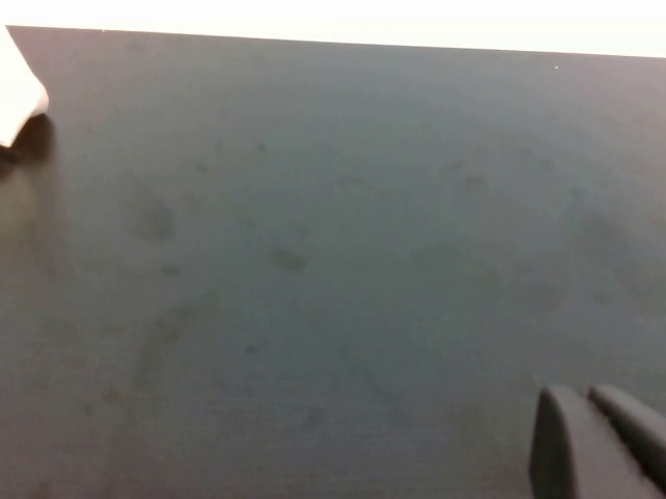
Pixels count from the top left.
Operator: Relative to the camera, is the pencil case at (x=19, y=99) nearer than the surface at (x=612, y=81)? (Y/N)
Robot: Y.
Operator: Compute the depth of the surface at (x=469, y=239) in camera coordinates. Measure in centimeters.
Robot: Around 37.9 centimeters.
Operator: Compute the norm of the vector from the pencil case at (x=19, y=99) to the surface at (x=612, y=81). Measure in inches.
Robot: Roughly 18.9 inches in a straight line.
